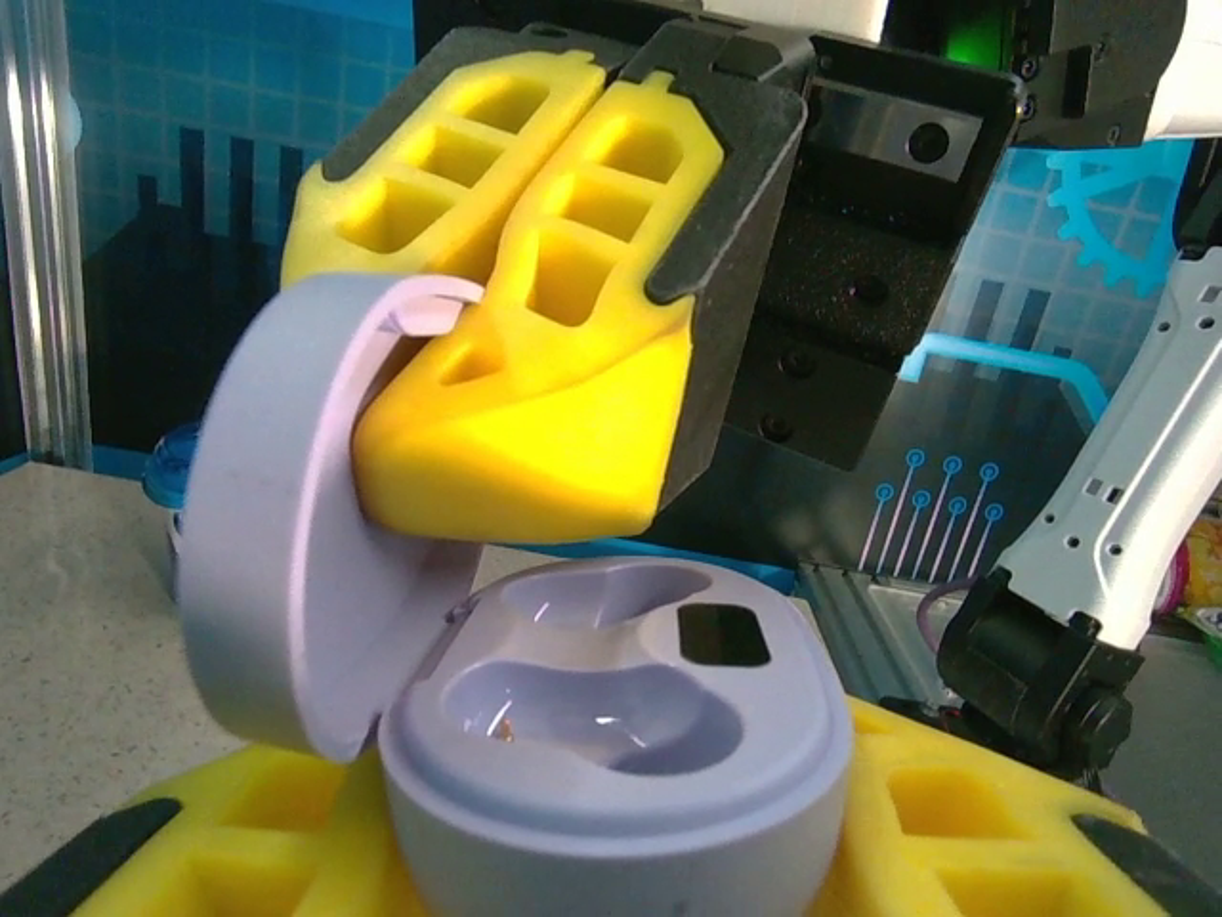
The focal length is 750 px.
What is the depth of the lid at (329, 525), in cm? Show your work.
Real span ≈ 4.1 cm
Endpoints: (328, 757), (332, 275)
Apparent span = √((332 - 328)² + (757 - 275)²) = 482 px
Distance = focal length · real span / apparent span = 750 · 4.1 / 482 = 6.4 cm
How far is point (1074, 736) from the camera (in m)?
0.359
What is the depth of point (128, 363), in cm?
69.9
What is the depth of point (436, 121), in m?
0.094
